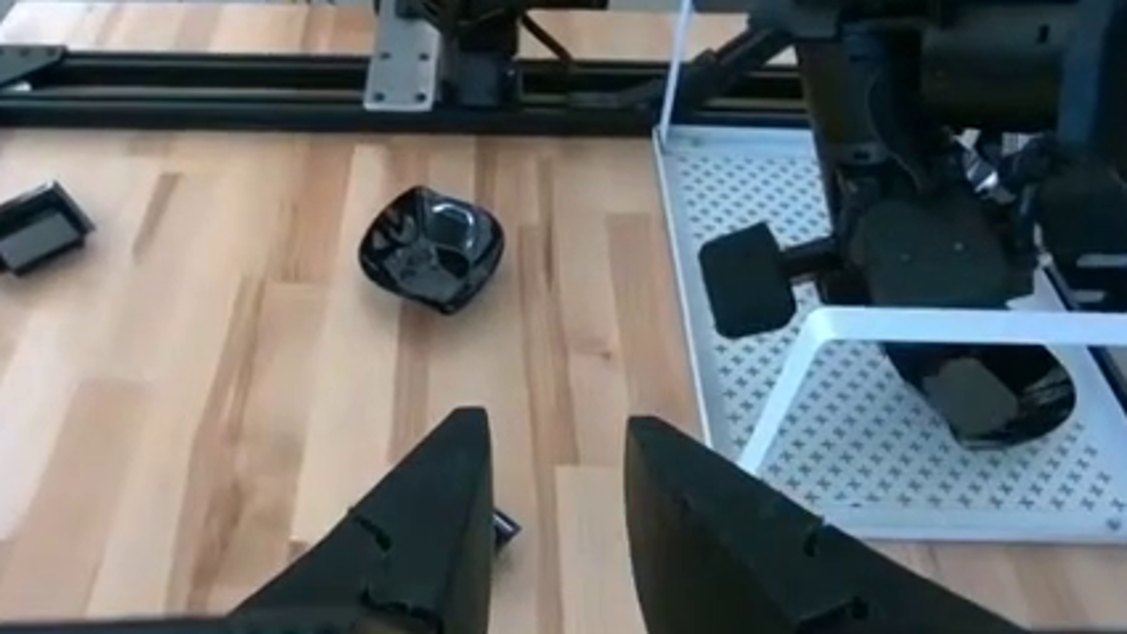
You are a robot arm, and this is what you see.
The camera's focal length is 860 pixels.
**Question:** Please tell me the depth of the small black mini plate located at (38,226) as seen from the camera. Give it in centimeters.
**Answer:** ~54.3 centimeters.

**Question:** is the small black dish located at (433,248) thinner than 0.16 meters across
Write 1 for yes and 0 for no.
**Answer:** 1

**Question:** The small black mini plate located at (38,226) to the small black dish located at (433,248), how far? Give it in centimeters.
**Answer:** ~25.4 centimeters.

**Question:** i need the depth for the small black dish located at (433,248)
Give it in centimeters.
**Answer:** ~52.2 centimeters.

